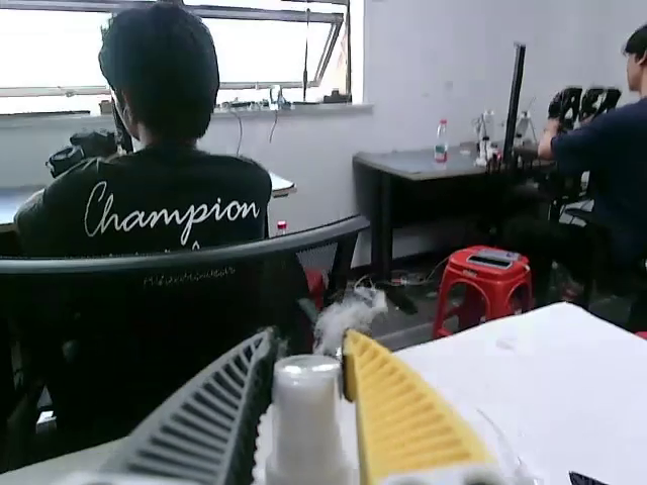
Question: How far apart are the surface at 628,340 and the surface at 148,107 in real space, point to point?
Answer: Estimated: 775 millimeters.

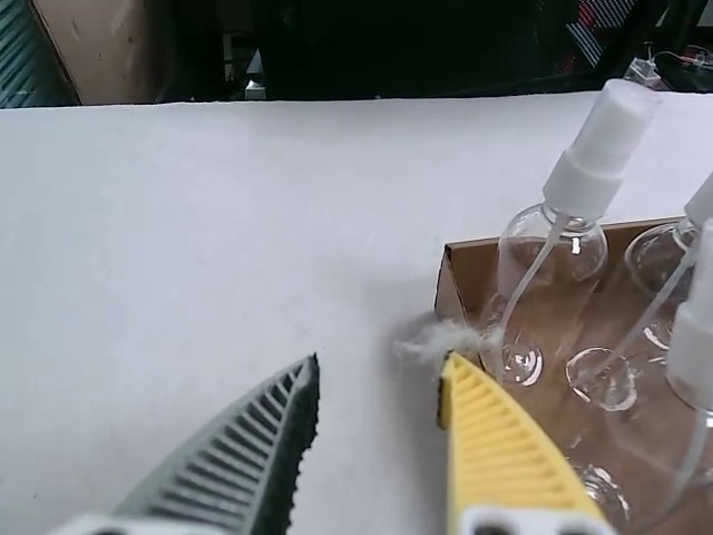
Question: How far apart are the surface at 687,40 and the surface at 165,261 in real space, point to point?
Answer: Estimated: 1954 millimeters.

